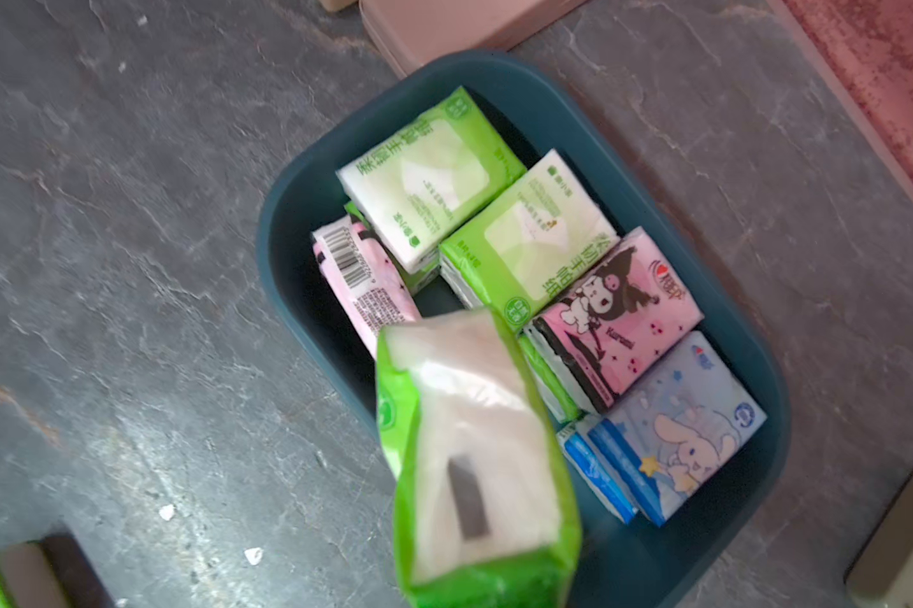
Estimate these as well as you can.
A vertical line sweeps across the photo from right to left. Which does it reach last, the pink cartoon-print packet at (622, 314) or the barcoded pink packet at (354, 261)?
The barcoded pink packet.
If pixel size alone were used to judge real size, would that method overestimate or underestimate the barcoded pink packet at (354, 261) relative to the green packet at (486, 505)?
Underestimate.
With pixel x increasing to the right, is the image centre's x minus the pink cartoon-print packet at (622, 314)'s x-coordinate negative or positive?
Negative.
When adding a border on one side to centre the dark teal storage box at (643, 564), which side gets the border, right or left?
Right.
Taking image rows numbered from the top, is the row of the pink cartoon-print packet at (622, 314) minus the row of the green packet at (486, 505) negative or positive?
Negative.
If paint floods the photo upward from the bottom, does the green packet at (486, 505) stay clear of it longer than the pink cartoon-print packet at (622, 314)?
No.
